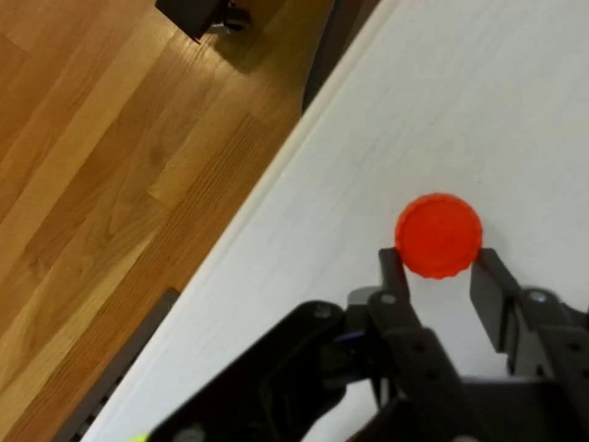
the round red token located at (438, 224) width across: 3.1 centimetres
depth at the round red token located at (438, 224): 16.4 centimetres
